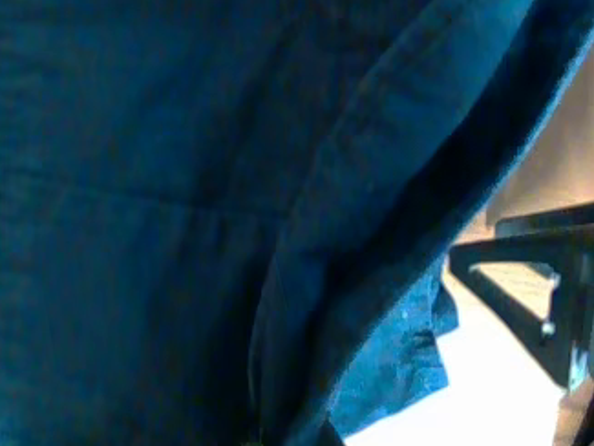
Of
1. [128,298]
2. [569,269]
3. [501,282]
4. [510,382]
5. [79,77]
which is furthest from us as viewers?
[510,382]

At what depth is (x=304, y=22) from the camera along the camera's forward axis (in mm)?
205

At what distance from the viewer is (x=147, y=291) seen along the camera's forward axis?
0.20m

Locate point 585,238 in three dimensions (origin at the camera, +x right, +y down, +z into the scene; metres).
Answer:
(0.105, 0.006, 0.218)

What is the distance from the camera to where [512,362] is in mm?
365

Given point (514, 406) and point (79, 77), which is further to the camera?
point (514, 406)

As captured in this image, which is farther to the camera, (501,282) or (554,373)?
(501,282)

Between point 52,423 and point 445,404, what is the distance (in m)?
0.23

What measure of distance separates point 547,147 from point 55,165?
0.26m

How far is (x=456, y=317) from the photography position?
0.30 m

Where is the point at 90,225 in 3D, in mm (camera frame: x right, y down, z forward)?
(-65, 1, 185)

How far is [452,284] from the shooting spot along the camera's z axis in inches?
12.52

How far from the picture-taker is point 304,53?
0.21 m

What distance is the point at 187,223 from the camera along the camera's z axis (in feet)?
0.66

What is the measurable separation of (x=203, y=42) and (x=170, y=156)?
3.8 cm

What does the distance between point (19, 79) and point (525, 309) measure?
0.21 metres

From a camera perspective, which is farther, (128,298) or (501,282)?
(501,282)

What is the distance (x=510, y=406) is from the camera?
37.8 centimetres

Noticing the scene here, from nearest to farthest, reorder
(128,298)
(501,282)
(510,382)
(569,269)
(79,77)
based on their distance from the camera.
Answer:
(79,77) < (128,298) < (569,269) < (501,282) < (510,382)

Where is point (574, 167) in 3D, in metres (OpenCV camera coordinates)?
(0.159, -0.032, 0.345)

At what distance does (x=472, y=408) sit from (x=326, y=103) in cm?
23.4

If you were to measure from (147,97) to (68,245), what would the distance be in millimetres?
52

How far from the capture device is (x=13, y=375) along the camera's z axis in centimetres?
18.4
